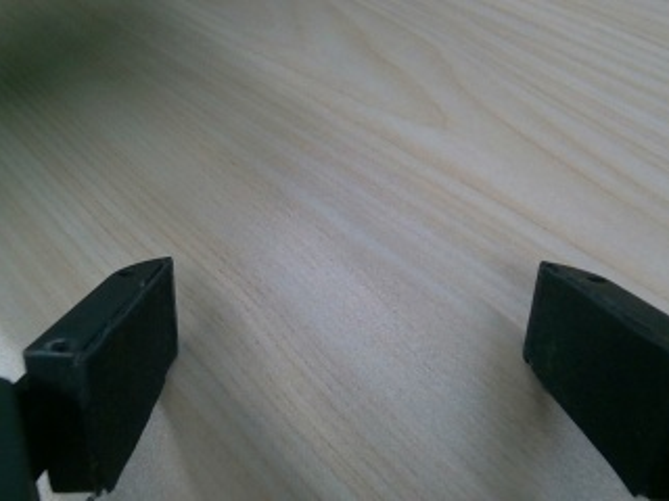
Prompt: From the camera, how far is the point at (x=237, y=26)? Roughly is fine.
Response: 16 cm

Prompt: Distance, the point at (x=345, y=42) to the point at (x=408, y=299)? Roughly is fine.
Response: 9 cm

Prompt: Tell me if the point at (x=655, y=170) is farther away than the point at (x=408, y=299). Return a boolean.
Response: true

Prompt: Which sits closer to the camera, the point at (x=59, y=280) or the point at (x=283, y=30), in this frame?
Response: the point at (x=59, y=280)

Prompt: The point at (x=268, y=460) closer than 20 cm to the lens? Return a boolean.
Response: true

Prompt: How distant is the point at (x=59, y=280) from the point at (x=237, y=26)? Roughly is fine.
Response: 10 cm

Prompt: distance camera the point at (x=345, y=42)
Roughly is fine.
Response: 15 cm

